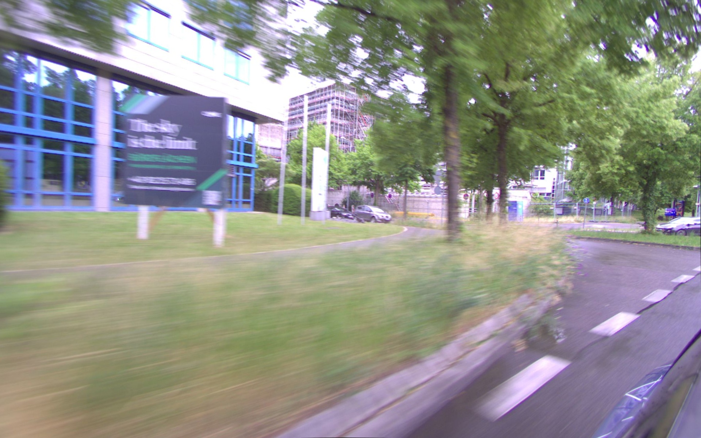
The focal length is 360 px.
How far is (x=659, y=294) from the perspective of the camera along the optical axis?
6928 mm

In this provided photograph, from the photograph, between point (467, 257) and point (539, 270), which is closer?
point (467, 257)

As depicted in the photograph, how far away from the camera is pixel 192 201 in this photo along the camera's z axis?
10.1 m

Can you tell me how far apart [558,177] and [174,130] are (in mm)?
70680

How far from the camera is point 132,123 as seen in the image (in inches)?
399

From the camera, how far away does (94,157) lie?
1755 cm

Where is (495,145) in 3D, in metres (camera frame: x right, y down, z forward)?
(6.23, -2.76, 15.09)

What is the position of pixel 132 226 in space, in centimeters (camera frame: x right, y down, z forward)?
(-717, 38, 1218)

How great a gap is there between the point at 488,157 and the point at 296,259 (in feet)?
38.2

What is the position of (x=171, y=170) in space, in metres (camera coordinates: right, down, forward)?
(-4.87, -1.18, 10.09)

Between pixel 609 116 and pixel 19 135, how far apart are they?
2314 cm

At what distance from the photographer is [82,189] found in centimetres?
1825

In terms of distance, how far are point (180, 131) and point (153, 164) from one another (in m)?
1.17

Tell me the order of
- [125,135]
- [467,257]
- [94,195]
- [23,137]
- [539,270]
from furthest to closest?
[94,195]
[23,137]
[125,135]
[539,270]
[467,257]

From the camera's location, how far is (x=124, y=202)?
33.6 feet

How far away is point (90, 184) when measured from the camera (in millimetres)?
17818

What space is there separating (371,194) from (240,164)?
24.3m

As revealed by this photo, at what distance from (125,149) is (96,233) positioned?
8.24ft

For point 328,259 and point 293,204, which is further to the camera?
point 293,204

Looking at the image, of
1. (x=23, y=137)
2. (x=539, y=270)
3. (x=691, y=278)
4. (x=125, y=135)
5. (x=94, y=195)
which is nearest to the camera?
(x=539, y=270)

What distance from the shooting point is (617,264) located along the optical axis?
10876 millimetres

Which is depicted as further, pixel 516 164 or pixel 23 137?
pixel 23 137

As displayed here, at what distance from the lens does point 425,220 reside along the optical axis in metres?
8.04
